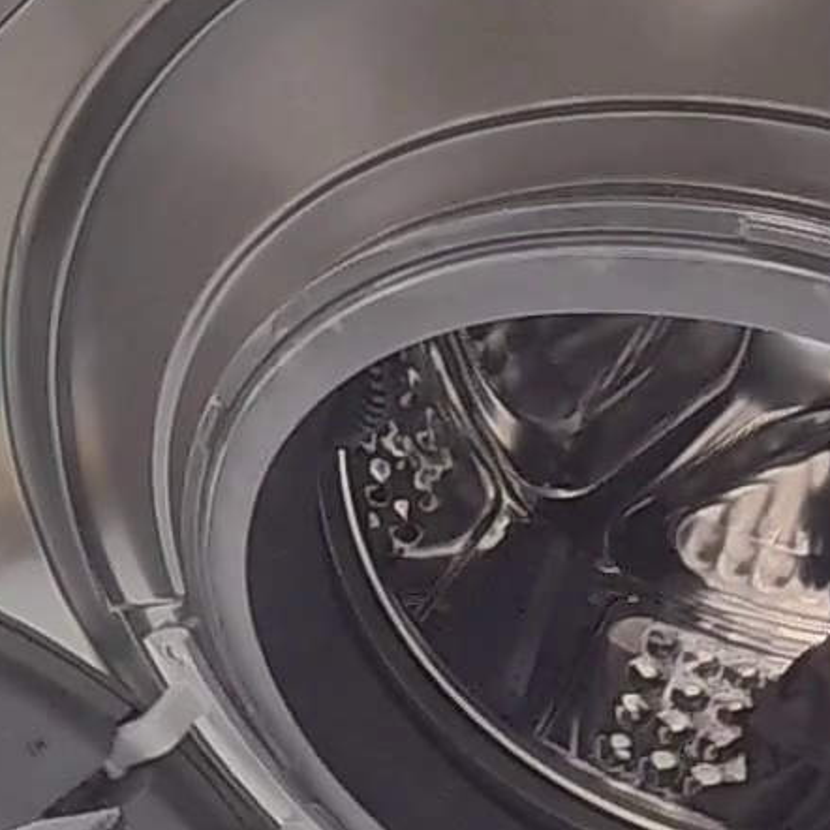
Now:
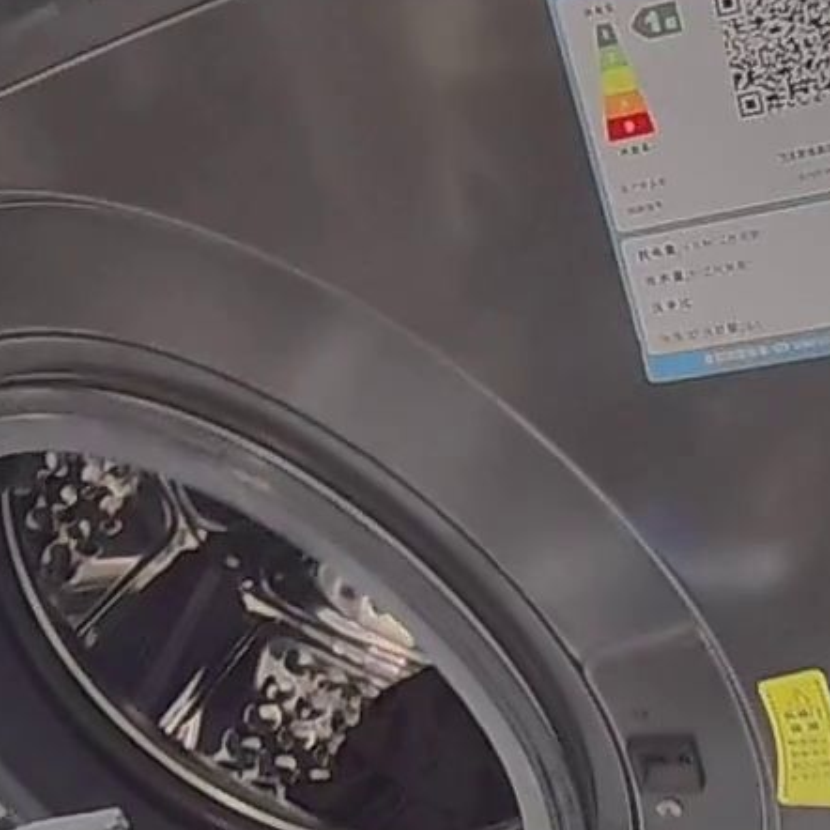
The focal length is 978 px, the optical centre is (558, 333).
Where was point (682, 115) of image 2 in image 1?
out of view
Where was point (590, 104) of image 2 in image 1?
out of view
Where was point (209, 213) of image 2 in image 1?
out of view
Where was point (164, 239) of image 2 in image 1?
out of view
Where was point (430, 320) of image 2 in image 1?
out of view
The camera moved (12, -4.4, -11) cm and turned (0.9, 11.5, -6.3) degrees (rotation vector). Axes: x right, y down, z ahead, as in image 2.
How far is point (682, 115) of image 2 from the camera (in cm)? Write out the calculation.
Match in image 1: out of view, so can't triangulate
Depth ≈ 20.7 cm
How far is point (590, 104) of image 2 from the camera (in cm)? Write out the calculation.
Match in image 1: out of view, so can't triangulate
Depth ≈ 21.1 cm
